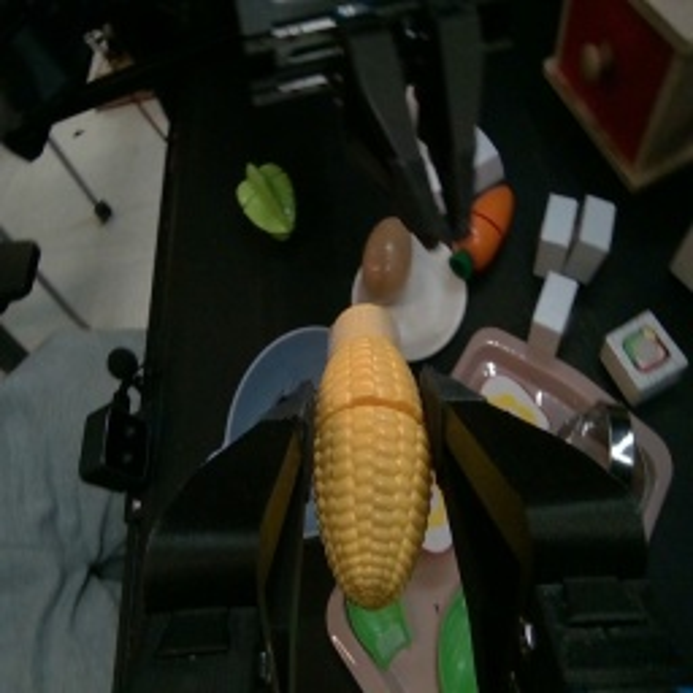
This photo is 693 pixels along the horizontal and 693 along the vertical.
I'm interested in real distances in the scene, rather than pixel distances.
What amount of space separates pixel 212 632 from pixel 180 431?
34.4cm

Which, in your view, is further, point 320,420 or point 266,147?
point 266,147

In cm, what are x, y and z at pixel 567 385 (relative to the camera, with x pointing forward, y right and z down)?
(30.1, 15.6, 1.6)

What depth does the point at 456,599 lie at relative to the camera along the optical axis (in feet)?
0.907

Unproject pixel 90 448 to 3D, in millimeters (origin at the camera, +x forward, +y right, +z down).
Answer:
(365, -221, 59)

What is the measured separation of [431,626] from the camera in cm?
28.1

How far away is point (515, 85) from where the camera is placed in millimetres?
437

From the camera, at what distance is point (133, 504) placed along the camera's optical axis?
1.221 feet

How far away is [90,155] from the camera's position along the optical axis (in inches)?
81.07

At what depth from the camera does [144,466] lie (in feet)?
1.230

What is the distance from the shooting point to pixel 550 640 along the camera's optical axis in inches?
2.65

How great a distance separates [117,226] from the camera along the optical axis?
181.8cm

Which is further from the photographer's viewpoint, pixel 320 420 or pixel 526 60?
pixel 526 60

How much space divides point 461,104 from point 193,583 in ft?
0.612

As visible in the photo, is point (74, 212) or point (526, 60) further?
point (74, 212)

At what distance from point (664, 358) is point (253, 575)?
31.5 centimetres

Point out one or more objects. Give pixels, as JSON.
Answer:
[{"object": "pink plate", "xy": [580, 407]}]

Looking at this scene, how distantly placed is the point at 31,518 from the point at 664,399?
68.8cm
